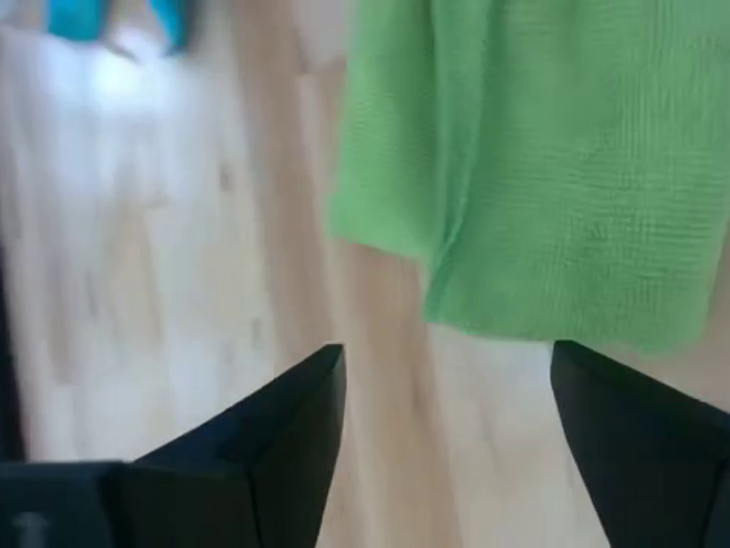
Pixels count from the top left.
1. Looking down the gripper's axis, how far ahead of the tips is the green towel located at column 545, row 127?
5.6 centimetres.
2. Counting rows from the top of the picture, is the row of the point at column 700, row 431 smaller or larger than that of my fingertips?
Larger.
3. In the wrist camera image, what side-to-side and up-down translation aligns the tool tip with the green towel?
Right: 3.3 centimetres, then up: 4.8 centimetres.
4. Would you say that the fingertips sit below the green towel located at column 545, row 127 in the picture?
Yes.
